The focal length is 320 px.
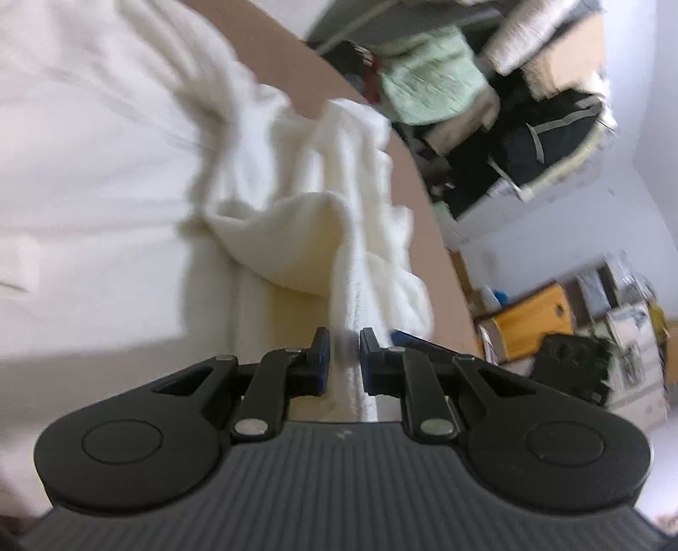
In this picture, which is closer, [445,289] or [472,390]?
[472,390]

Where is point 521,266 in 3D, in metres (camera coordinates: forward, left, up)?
(2.679, -1.721, 0.053)

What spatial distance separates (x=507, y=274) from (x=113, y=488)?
319.7cm

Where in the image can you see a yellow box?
[530,322]

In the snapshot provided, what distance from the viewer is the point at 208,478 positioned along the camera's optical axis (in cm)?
4.7

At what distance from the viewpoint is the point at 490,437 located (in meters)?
0.056

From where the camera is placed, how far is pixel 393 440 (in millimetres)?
61

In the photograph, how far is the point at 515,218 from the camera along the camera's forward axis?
2692mm

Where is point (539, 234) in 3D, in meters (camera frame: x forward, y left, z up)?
(2.546, -1.861, 0.356)

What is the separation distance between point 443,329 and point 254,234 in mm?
329

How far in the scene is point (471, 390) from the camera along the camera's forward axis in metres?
0.076

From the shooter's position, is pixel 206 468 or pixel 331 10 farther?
pixel 331 10

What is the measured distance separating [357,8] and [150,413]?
4.019 ft

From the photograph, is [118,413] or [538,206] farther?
[538,206]

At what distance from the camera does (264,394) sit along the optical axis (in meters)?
0.075

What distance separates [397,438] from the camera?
0.200 feet

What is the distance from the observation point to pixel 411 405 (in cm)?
7.1

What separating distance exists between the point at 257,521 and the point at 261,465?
0.55 inches
